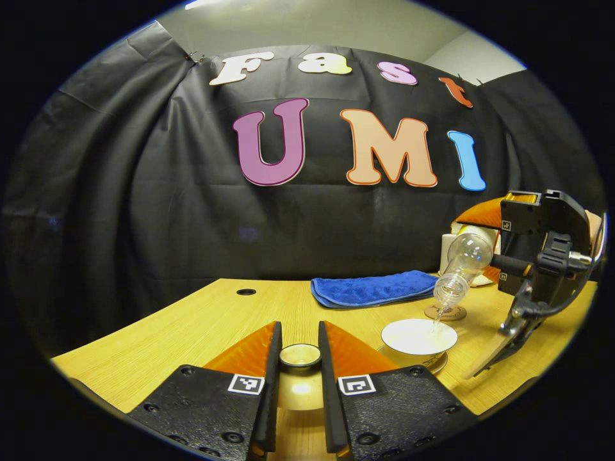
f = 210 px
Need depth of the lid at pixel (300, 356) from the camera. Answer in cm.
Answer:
Close to 9.6 centimetres.
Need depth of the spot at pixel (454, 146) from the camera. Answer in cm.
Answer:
Close to 61.9 centimetres.
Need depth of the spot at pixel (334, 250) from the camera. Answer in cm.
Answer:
Close to 65.8 centimetres.
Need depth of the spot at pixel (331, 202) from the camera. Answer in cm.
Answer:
Close to 65.1 centimetres.
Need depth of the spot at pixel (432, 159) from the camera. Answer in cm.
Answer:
Close to 62.7 centimetres.
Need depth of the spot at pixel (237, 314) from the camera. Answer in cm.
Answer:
Close to 37.8 centimetres.
